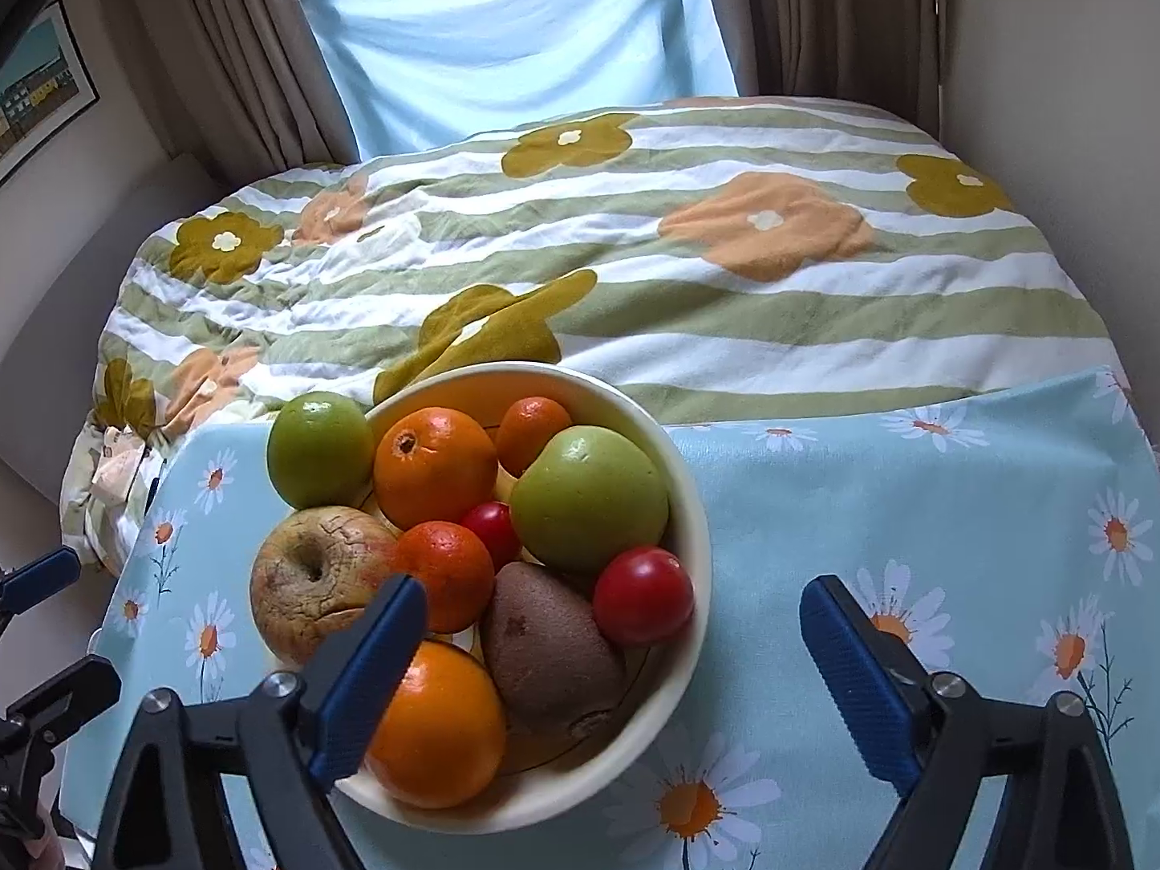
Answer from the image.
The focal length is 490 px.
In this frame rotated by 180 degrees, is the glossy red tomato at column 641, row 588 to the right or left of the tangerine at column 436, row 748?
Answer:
Left
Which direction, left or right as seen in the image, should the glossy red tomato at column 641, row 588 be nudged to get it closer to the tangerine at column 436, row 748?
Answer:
Left
